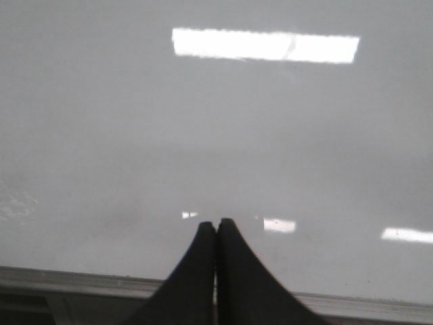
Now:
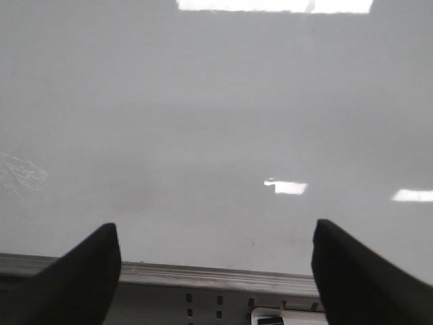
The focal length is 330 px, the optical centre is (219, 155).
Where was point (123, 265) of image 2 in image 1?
[109, 279]
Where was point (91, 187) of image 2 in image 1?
[86, 202]
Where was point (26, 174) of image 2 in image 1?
[23, 187]
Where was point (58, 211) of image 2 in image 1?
[52, 224]
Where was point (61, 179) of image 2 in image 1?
[57, 192]
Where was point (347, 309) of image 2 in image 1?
on the gripper
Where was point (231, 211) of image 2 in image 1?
hidden
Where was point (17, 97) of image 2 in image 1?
[23, 114]
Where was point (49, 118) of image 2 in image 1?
[51, 134]
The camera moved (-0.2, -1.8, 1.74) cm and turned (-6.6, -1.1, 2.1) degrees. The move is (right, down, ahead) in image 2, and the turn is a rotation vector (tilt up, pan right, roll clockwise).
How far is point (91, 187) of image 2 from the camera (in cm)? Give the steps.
Match in image 1: (86, 202)
Lens distortion: small
Corrected for the turn = (86, 202) rotated by (6.6, 1.1, -2.1) degrees = (96, 168)
Parallax in y = 168 - 187 = -19 px
Pixels from centre = 168 - 155 = 13 px
Depth = (focal length * move down - pixels from centre * move ahead) / parallax = (330 * (-1.8) - 13 * 1.74) / (-19) = (-594 - 22.62) / (-19) = -616.62 / (-19) = 32.5 cm
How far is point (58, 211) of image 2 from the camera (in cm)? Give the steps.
Match in image 1: (52, 224)
Lens distortion: small
Corrected for the turn = (52, 224) rotated by (6.6, 1.1, -2.1) degrees = (65, 190)
Parallax in y = 190 - 211 = -21 px
Pixels from centre = 190 - 155 = 35 px
Depth = (focal length * move down - pixels from centre * move ahead) / parallax = (330 * (-1.8) - 35 * 1.74) / (-21) = (-594 - 60.9) / (-21) = -654.9 / (-21) = 31.2 cm
